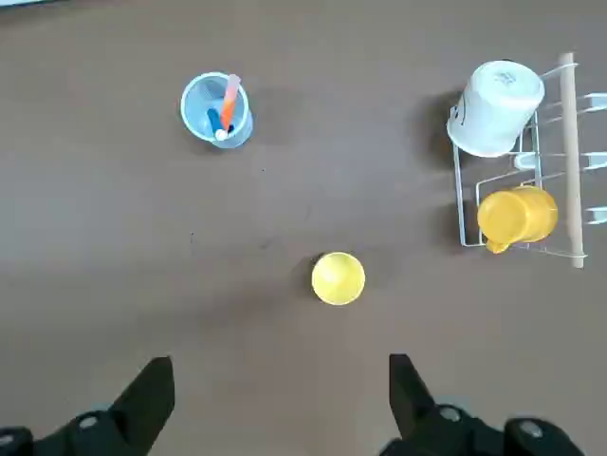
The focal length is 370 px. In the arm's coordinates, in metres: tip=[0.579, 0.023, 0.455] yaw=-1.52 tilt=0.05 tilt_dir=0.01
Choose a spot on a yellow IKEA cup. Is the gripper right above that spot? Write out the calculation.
Yellow IKEA cup: at (522, 214)
Spot straight below the gripper: (300, 244)
Error right in the image ≈ 0.268 m
Error up in the image ≈ 0.051 m
Image right, in the arm's axes = (cos(yaw), sin(yaw)) = (cos(-1.52), sin(-1.52)) = (0.051, -0.999)
Image up, in the arm's axes = (-sin(yaw), cos(yaw)) = (0.999, 0.051)
Move = error right × image right + error up × image up = 0.268 × (0.051, -0.999) + 0.051 × (0.999, 0.051) = (0.065, -0.265) m
New position = tip + move = (0.579, 0.023) + (0.065, -0.265) = (0.644, -0.242) m
Length of the move = √(0.065² + (-0.265)²) = 0.273 m
Lined up (within 0.02 m)? 0.273 ≥ 0.02, so no
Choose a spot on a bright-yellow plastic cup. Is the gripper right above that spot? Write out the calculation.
Bright-yellow plastic cup: at (338, 275)
Spot straight below the gripper: (300, 244)
Error right in the image ≈ 0.057 m
Error up in the image ≈ -0.040 m
Image right, in the arm's axes = (cos(yaw), sin(yaw)) = (cos(-1.52), sin(-1.52)) = (0.051, -0.999)
Image up, in the arm's axes = (-sin(yaw), cos(yaw)) = (0.999, 0.051)
Move = error right × image right + error up × image up = 0.057 × (0.051, -0.999) + (-0.040) × (0.999, 0.051) = (-0.037, -0.059) m
New position = tip + move = (0.579, 0.023) + (-0.037, -0.059) = (0.542, -0.036) m
Length of the move = √((-0.037)² + (-0.059)²) = 0.070 m
Lined up (within 0.02 m)? 0.070 ≥ 0.02, so no
